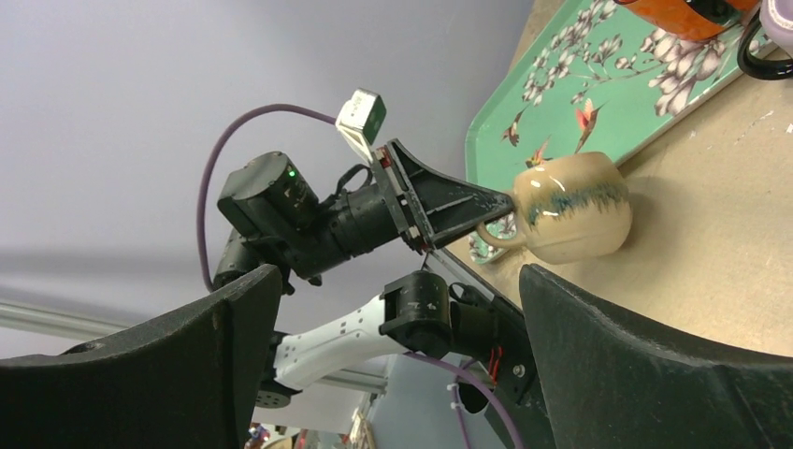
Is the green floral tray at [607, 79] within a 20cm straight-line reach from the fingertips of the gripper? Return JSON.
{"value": false}
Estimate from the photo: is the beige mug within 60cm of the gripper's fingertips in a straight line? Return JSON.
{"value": true}
